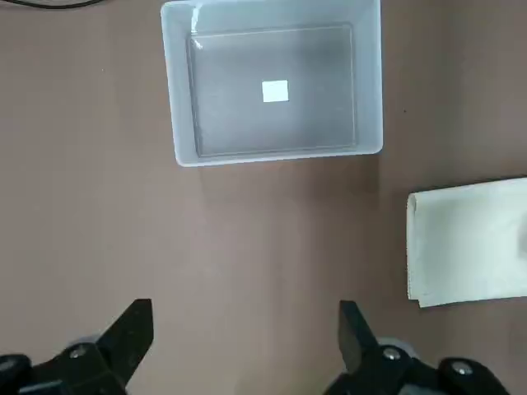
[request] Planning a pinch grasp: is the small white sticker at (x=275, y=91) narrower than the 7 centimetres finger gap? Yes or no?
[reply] yes
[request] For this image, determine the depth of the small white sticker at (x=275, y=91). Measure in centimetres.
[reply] around 58.0 centimetres
